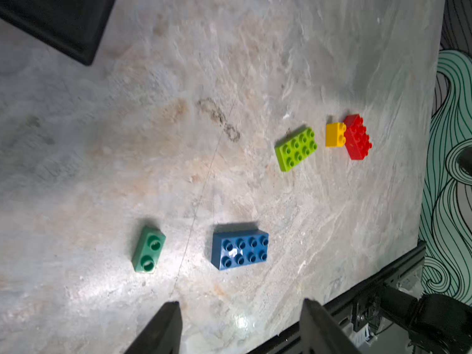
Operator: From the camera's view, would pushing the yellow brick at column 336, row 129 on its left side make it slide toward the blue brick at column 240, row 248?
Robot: No
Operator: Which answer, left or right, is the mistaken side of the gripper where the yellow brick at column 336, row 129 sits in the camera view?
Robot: Left
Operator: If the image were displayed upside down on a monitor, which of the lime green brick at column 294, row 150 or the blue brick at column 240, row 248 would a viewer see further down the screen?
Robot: The lime green brick
